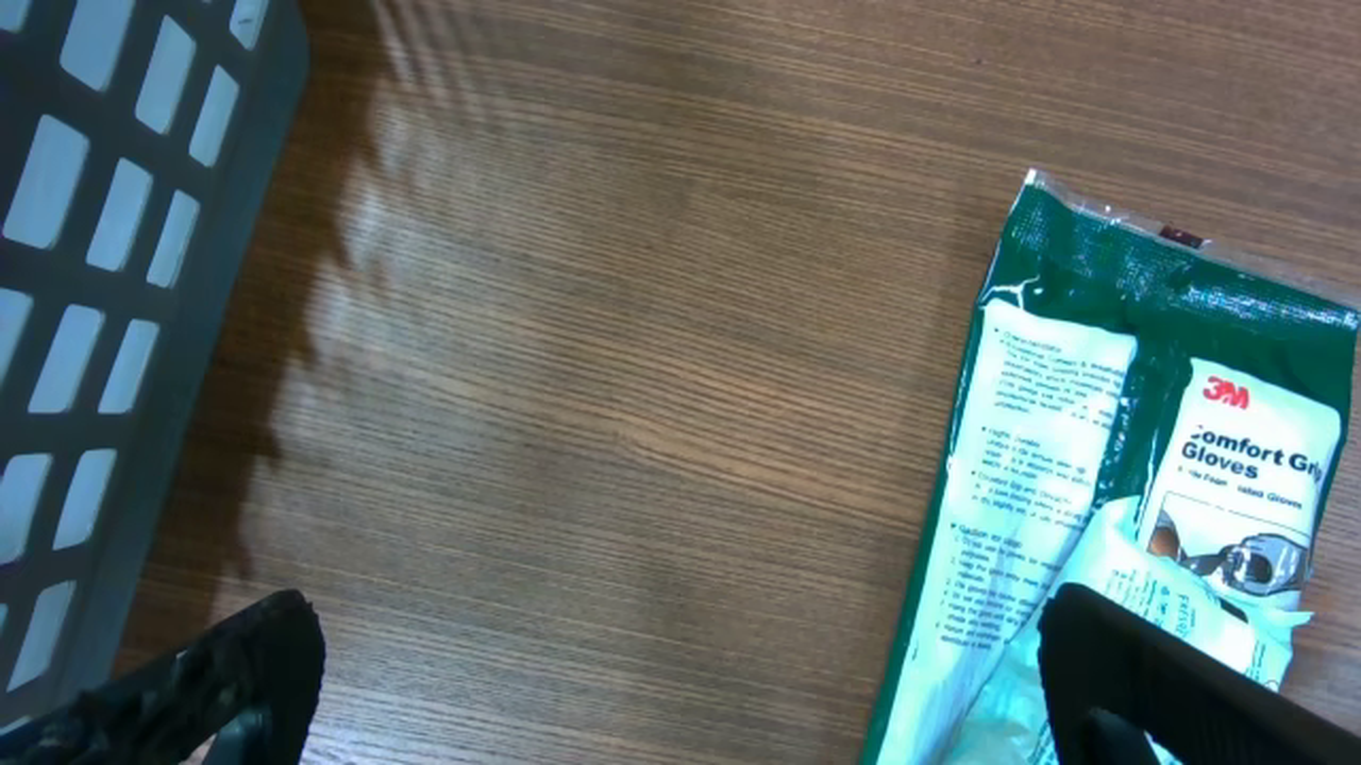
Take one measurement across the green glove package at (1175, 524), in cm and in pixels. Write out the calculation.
True span ≈ 12.9 cm
Edge pixels: (940, 465), (1309, 558)
Span in pixels = √((1309 − 940)² + (558 − 465)²) = 381 px
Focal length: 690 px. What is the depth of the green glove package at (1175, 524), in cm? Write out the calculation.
Depth = focal length × true span / span in pixels = 690 × 12.9 / 381 = 23.4 cm
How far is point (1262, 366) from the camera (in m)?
0.24
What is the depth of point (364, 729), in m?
0.23
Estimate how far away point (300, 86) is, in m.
0.24
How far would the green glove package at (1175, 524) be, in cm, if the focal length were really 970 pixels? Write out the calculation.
Depth = focal length × true span / span in pixels = 970 × 12.9 / 381 = 32.8 cm
